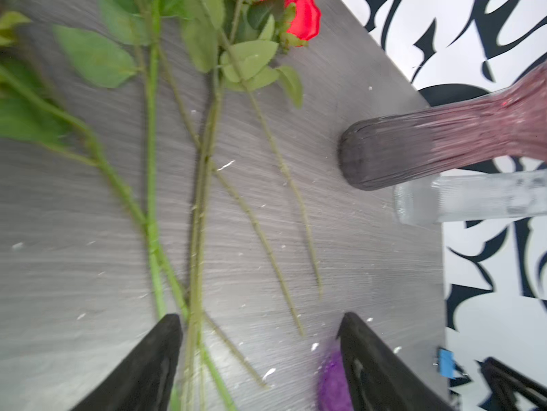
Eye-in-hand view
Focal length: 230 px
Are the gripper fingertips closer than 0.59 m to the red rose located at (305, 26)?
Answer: yes
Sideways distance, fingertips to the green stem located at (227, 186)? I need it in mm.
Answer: It comes to 29 mm to the left.
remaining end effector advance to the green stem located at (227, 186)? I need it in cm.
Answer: 15.2 cm from the fingertips.
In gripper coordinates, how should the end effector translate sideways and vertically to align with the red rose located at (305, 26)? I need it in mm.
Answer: Move 55 mm to the right and 132 mm up.
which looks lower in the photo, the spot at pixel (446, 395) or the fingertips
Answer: In the photo, the spot at pixel (446, 395) appears lower than the fingertips.
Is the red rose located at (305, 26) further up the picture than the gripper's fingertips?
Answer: Yes.
